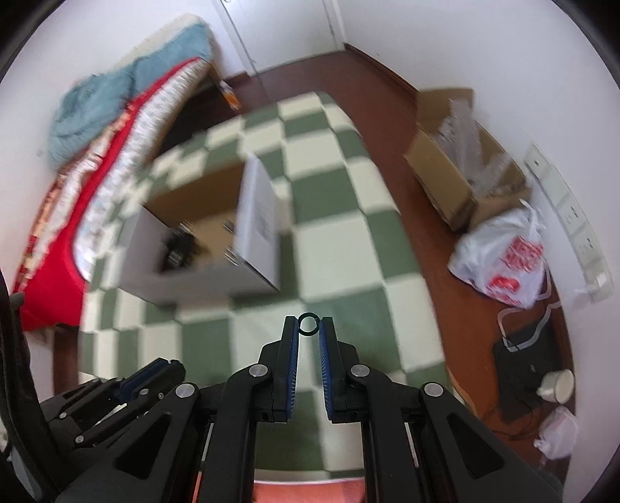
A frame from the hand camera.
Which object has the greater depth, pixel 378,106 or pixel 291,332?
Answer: pixel 378,106
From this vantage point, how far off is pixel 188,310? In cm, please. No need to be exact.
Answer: 24
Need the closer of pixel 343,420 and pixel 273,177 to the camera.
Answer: pixel 343,420
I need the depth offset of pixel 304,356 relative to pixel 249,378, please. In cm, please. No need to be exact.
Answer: 12
